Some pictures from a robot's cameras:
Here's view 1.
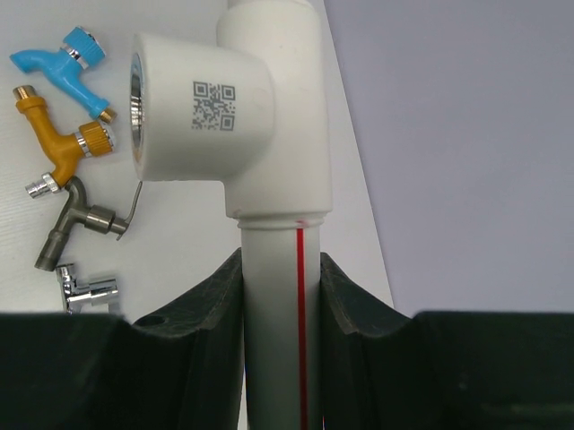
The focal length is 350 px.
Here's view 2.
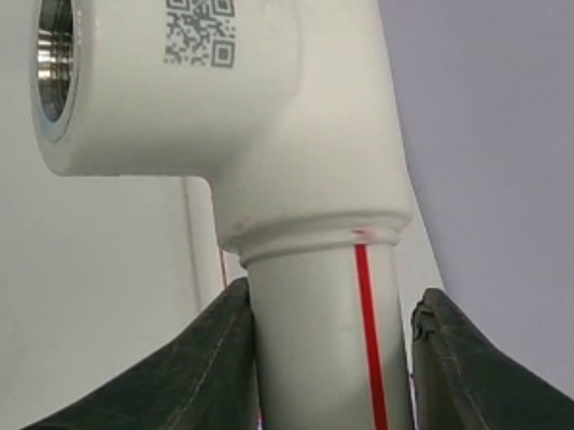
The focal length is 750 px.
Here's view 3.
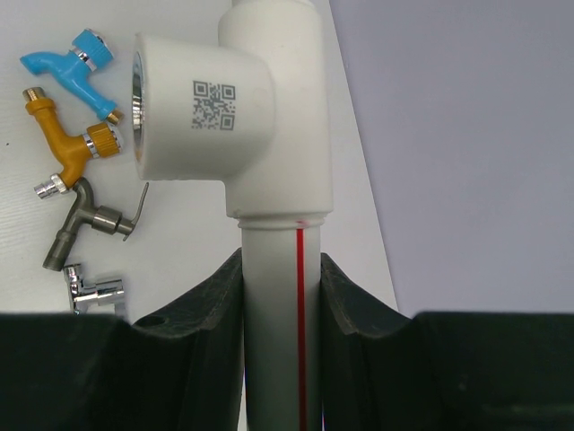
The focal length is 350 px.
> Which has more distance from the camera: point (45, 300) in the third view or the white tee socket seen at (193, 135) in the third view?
Point (45, 300) in the third view is deeper.
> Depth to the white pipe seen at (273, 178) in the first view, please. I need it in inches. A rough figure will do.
I'd estimate 4 inches.
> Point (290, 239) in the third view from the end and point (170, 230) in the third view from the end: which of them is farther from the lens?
Point (170, 230) in the third view from the end is more distant.
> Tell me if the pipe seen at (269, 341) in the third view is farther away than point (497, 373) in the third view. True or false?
True
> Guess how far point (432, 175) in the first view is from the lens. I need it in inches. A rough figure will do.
Point (432, 175) in the first view sits about 22 inches away.
